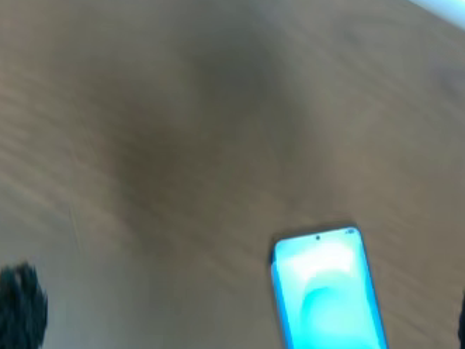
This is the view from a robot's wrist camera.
Prompt: For alignment with the phone @ (x=335, y=337), is a rightward move of the end effector required?
Response: Yes.

Prompt: Teleop check — nudging the hand 7 centimeters forward, would it still be short of the phone @ (x=335, y=337)?
Response: Yes.

